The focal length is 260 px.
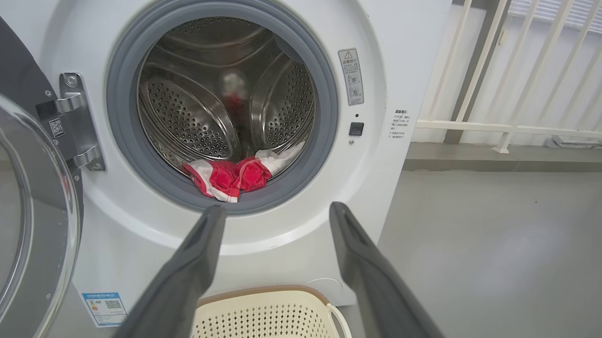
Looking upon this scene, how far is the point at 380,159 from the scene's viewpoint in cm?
45.4

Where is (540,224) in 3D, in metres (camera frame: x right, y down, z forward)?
(0.998, 0.231, 1.104)

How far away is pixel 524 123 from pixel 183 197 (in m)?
2.044

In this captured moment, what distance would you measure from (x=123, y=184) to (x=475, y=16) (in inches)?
69.77

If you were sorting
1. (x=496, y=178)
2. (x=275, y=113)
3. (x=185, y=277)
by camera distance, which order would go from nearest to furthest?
1. (x=185, y=277)
2. (x=275, y=113)
3. (x=496, y=178)

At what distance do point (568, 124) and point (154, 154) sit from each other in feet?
7.954

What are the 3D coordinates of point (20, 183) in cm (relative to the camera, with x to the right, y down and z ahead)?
(-27.4, 1.3, 23.1)

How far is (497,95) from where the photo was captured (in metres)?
1.523

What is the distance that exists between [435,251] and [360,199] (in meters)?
0.582

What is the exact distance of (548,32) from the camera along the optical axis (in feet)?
4.785

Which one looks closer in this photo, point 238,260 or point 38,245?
point 38,245

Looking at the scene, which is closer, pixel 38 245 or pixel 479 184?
pixel 38 245

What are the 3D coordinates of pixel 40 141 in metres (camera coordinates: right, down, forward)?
(-0.214, -0.023, 0.199)

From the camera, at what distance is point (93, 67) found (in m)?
0.322

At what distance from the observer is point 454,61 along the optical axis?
4.940 ft

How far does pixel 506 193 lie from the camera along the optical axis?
4.363 feet

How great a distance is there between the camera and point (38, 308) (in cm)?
21.6

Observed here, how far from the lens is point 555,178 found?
1562 millimetres

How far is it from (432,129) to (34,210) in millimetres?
1838

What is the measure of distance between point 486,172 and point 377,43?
1.520 metres

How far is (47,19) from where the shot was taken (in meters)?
0.275

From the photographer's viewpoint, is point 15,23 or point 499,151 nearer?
point 15,23

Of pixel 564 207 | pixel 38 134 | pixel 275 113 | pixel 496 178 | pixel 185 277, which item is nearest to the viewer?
pixel 185 277
